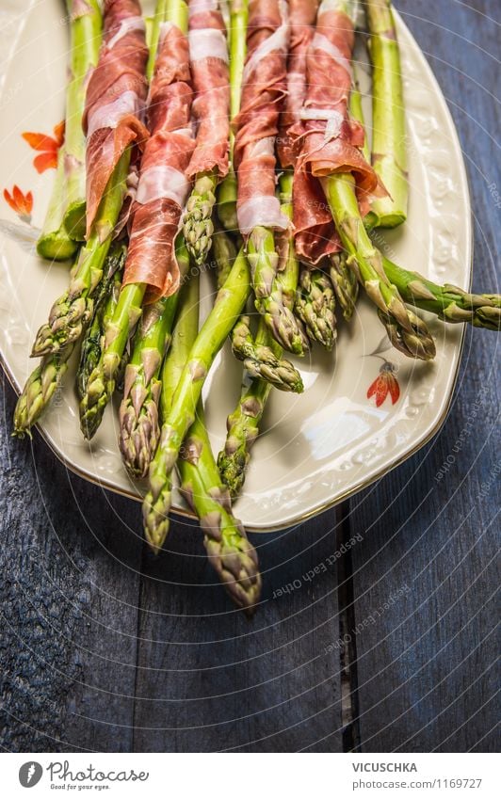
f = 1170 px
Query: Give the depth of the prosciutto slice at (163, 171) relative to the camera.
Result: 0.515 m
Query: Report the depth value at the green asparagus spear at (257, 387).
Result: 0.490 m
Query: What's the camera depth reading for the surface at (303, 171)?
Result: 0.518 m
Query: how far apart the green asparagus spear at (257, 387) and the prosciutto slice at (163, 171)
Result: 0.107 m
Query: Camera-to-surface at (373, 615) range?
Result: 0.487 m
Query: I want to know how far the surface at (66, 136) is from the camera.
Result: 0.543 m
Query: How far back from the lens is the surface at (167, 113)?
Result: 0.533 m
